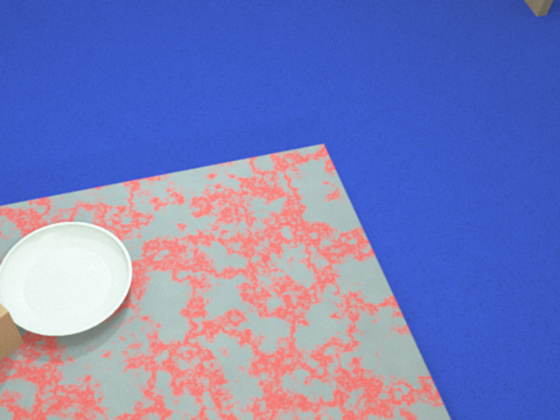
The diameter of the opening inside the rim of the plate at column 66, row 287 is 0.171 meters.
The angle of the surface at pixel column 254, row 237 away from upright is 90 degrees.
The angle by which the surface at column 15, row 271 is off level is 30 degrees.
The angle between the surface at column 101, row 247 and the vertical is 63 degrees.
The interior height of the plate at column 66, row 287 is 0.021 meters.
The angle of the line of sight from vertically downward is 36 degrees.
